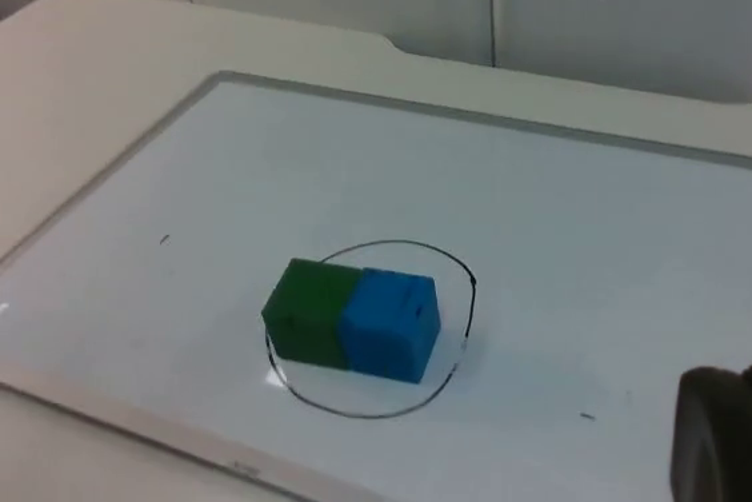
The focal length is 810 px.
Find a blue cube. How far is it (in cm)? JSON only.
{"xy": [390, 325], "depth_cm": 48.2}
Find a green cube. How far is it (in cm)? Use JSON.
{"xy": [300, 314], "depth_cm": 49.5}
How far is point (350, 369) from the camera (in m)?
0.516
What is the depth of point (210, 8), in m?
0.958
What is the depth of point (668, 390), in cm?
49.2
